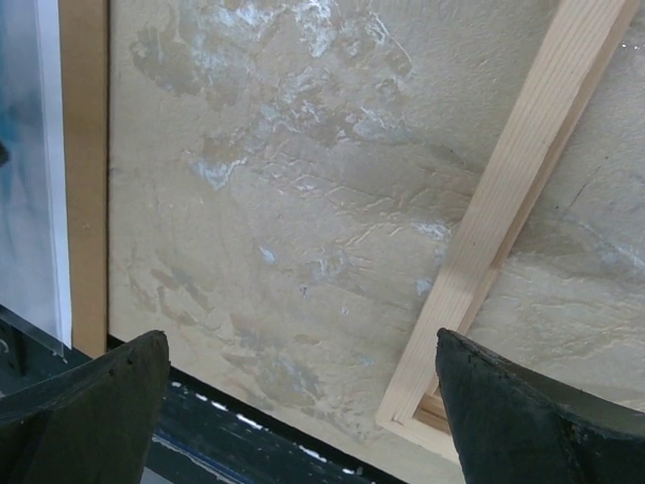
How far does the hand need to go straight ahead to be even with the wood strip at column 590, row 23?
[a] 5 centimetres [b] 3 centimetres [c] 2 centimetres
a
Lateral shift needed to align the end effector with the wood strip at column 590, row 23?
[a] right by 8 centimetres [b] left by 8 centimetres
a
